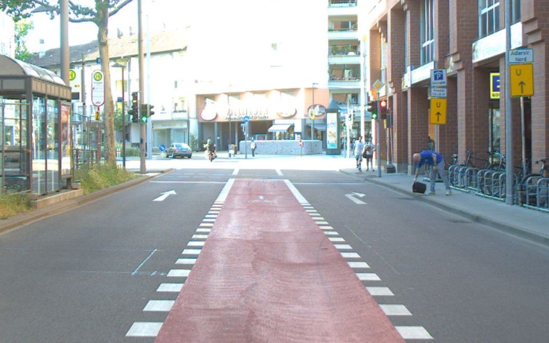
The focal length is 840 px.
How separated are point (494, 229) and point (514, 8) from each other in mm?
9637

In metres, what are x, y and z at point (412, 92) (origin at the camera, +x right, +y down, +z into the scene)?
(5.99, -3.31, 36.62)

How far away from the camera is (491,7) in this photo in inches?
1014

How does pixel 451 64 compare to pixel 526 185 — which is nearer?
pixel 526 185

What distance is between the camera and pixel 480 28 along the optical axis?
27024 millimetres

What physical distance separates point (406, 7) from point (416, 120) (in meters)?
4.75

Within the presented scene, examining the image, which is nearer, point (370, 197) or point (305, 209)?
point (305, 209)

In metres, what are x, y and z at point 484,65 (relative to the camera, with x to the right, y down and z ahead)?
(6.63, -3.18, 26.49)

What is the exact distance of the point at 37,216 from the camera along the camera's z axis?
1648cm

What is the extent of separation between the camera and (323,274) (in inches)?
394

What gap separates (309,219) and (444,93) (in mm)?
14346

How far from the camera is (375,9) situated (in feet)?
149

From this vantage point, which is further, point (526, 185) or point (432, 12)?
point (432, 12)

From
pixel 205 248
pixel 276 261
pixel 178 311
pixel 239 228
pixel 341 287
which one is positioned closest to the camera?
pixel 178 311

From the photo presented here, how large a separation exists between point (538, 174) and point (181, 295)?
12816 millimetres

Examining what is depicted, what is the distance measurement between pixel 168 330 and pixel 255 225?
8.66m

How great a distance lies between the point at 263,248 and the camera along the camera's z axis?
12.3 metres

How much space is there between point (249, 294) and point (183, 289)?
0.74 meters

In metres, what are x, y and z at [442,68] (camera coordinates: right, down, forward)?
(6.41, -3.75, 31.98)

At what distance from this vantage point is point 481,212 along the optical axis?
1822 centimetres

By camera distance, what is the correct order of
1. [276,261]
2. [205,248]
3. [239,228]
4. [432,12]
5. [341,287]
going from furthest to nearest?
[432,12] → [239,228] → [205,248] → [276,261] → [341,287]

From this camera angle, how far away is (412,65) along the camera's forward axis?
35.6 metres

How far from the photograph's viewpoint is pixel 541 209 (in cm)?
1814
